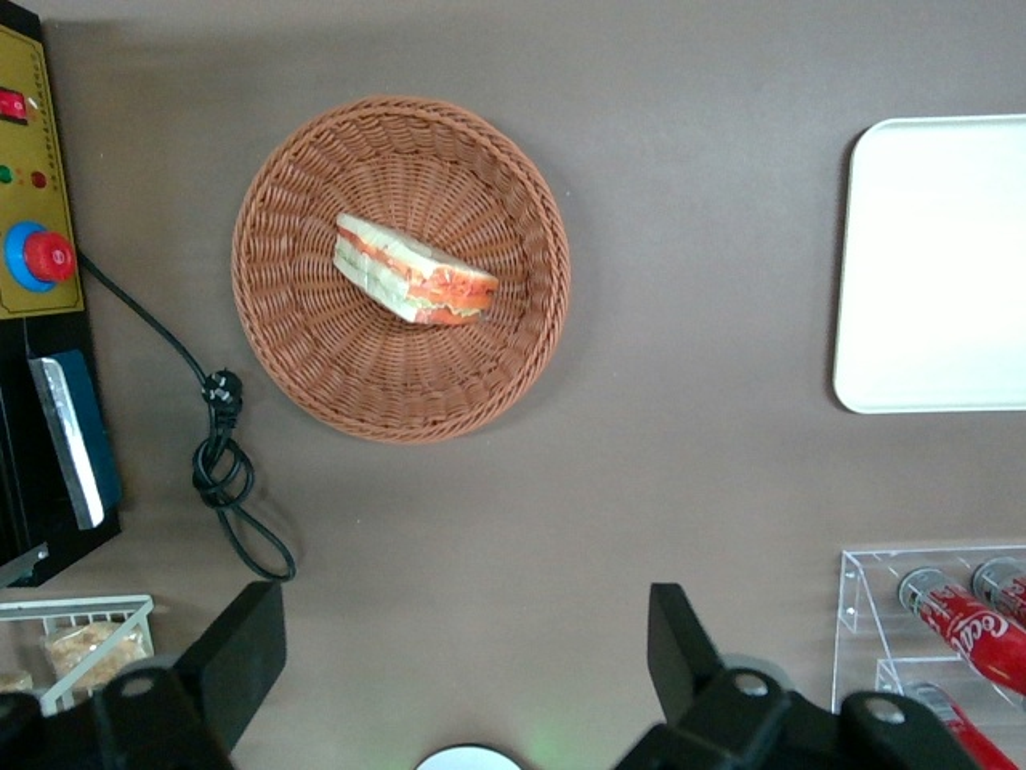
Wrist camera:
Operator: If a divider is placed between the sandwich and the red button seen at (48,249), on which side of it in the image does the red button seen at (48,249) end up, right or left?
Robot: Left
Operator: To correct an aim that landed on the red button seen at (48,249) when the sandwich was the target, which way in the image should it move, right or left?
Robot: Right
